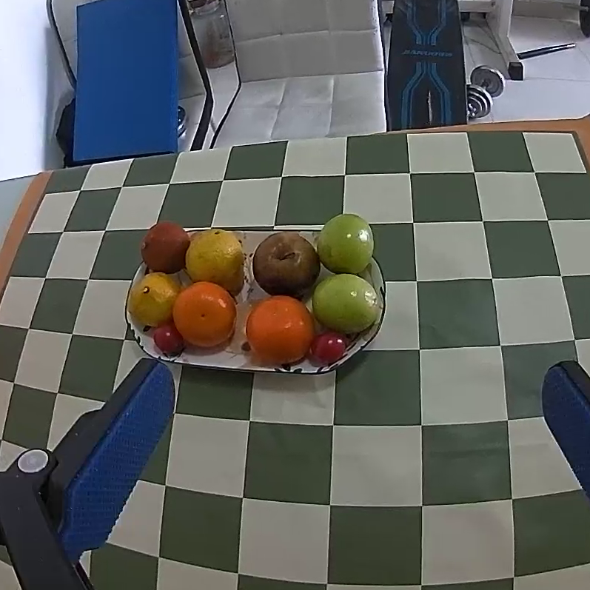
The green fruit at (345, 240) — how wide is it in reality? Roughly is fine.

approx. 0.05 meters

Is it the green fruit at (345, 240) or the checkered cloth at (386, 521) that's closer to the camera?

the checkered cloth

